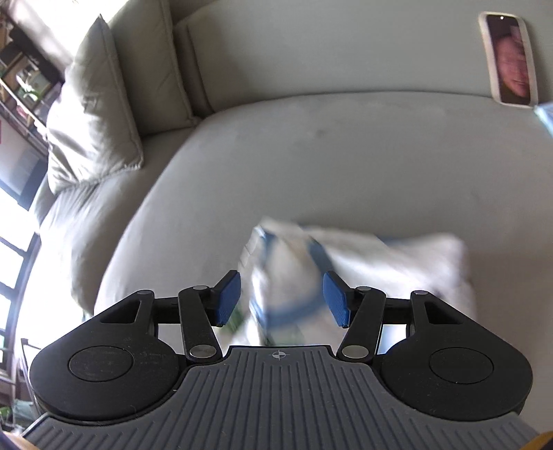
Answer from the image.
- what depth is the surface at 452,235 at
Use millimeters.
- 247mm.
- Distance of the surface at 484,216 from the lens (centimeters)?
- 23.8cm.
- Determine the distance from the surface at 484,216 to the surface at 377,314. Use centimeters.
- 27.0cm.
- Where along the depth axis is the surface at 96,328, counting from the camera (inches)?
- 2.3in.
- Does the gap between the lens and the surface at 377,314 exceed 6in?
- No.
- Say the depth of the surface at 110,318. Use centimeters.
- 6.8cm.
